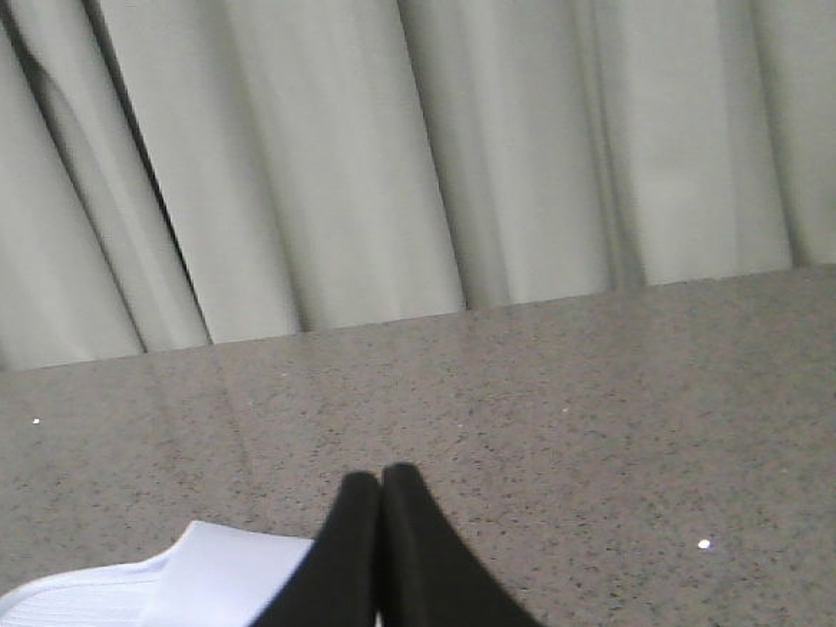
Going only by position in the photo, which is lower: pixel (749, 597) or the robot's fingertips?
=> pixel (749, 597)
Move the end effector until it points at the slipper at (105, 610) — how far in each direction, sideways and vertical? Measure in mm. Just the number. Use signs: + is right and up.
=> -138, -189
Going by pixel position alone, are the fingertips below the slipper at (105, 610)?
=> no
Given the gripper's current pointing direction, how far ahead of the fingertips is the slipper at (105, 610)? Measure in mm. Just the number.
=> 190
